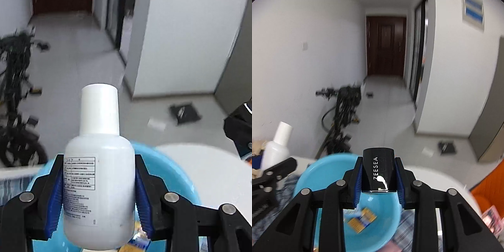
Estimate how far from the lens the spot at (x=86, y=232) is. I need it in metres.
0.09 m
Is the spot at (x=203, y=67) located more distant from the camera compared to the spot at (x=147, y=33)? Reply YES or NO.
YES
What's the distance from my viewpoint to the spot at (x=236, y=126)? I need it in metres.
0.22 m
i need the depth for the spot at (x=131, y=66)
I need it in metres.
1.80 m
How far away from the viewer does the spot at (x=176, y=120) sit? I need it in metres.
1.73 m
